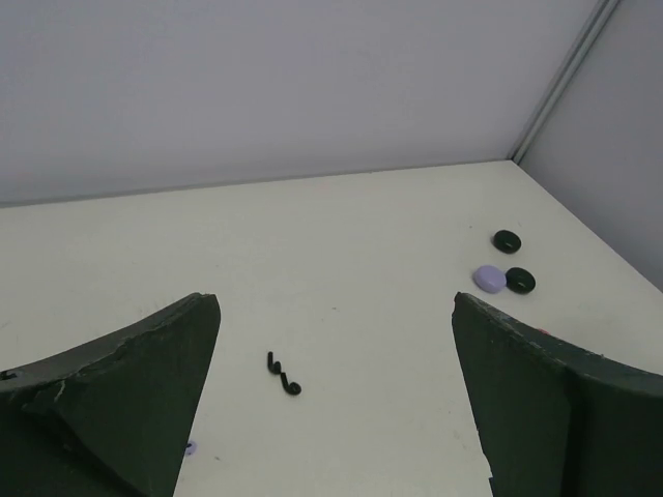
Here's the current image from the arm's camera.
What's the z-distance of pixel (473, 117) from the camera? about 85.8 cm
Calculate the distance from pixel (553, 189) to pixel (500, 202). about 20.3 cm
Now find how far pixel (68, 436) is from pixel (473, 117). about 91.9 cm
